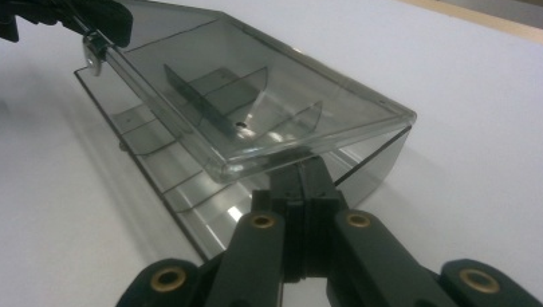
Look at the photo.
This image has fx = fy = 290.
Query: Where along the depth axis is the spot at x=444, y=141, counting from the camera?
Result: 0.208 meters
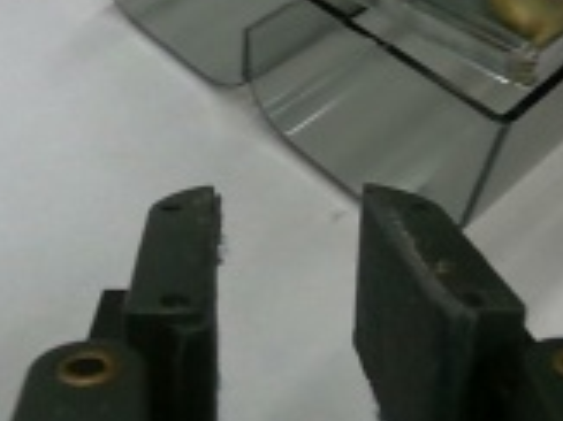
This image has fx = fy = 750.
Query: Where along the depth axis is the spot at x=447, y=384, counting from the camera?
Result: 0.074 meters
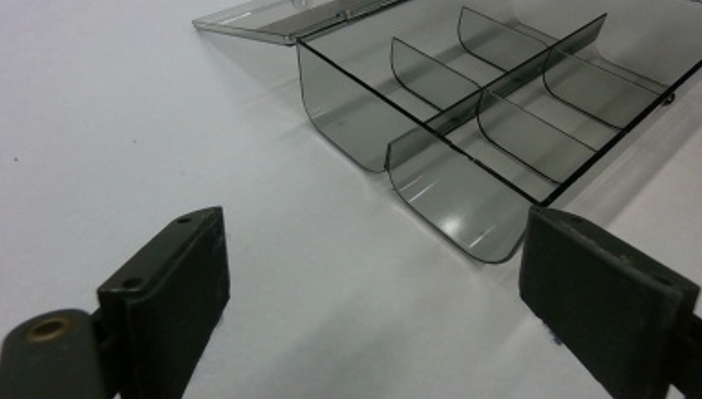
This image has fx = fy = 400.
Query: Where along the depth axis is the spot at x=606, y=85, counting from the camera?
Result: 0.207 meters
